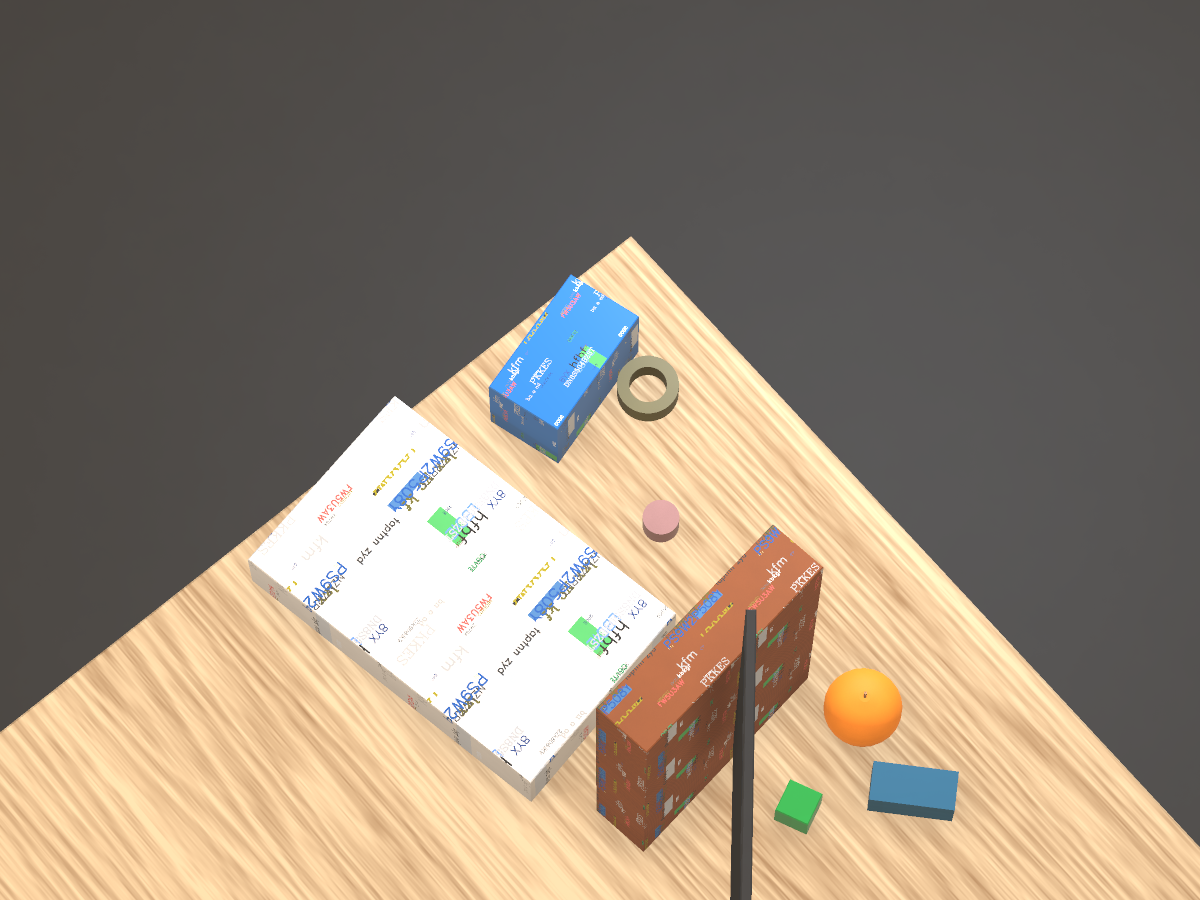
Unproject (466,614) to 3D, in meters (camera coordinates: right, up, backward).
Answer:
(-0.110, -0.135, -3.685)

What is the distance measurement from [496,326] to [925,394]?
439 mm

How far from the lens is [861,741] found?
3.665 meters

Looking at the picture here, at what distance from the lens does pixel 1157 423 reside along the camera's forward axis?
14.812ft

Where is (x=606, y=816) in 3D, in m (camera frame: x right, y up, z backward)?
(0.005, -0.300, -3.672)

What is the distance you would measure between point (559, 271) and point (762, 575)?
116.3 cm

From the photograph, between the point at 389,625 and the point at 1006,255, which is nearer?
the point at 389,625

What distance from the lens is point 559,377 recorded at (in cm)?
373.0

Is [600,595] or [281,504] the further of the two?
[281,504]

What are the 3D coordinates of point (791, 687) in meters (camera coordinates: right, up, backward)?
(0.158, -0.195, -3.693)

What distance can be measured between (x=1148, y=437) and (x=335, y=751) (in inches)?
45.12

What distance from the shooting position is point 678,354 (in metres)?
3.824

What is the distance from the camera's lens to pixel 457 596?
145.28 inches

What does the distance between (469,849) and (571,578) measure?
237 mm

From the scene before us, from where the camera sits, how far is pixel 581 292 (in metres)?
3.757

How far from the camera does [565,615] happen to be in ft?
12.088

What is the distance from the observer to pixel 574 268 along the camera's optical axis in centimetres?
457.4

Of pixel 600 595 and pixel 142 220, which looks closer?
pixel 600 595

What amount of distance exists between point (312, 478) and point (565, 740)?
91.0 cm

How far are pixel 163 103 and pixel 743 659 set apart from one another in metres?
1.534

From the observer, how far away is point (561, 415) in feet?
12.199
